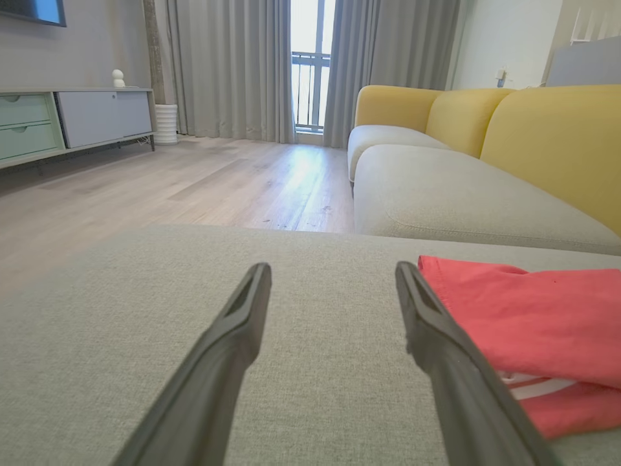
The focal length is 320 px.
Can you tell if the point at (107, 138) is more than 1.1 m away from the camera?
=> yes
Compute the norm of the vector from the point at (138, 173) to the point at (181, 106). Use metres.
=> 1.938 m
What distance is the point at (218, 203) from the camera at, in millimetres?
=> 1695 mm
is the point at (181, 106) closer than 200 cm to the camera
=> no
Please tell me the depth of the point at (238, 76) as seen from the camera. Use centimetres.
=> 359.0 cm
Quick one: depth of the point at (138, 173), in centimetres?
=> 215.5 cm
